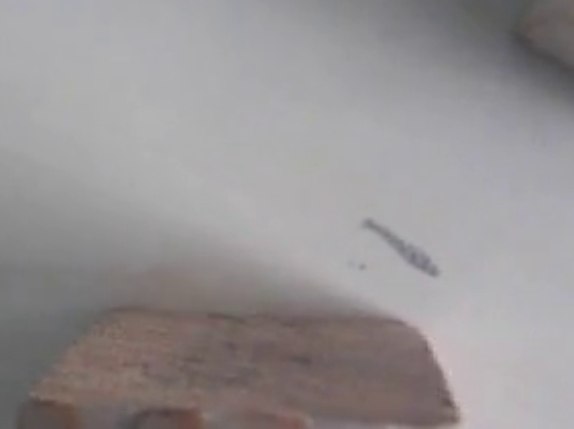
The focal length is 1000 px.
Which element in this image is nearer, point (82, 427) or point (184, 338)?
point (82, 427)

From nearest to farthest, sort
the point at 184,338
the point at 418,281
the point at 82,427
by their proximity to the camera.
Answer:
the point at 82,427
the point at 184,338
the point at 418,281

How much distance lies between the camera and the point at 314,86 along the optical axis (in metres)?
0.154

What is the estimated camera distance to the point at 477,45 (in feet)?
0.498

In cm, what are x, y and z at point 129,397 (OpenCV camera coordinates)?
(-1.7, 1.9, 10.3)

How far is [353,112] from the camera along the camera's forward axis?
154 millimetres

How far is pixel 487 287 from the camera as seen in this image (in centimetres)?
15.6

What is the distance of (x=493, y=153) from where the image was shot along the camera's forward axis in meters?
0.153

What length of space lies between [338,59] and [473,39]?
20mm

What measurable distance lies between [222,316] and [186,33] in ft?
0.144

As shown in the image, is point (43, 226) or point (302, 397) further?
point (43, 226)

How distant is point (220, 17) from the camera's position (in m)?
0.153

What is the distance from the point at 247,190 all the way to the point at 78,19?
37mm

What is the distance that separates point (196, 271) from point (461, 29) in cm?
5.4

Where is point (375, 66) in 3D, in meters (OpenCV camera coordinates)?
(0.013, -0.022, 0.153)

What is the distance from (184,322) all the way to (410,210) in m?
0.039

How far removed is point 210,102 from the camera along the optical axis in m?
0.155

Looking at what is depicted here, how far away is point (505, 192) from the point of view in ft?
0.505

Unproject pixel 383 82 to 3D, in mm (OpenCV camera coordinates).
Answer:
(14, -20, 153)

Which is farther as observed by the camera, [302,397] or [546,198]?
[546,198]

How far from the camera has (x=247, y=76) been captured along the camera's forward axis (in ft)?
0.505

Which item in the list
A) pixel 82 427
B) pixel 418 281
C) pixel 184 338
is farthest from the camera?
pixel 418 281

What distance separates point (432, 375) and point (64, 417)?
47 millimetres
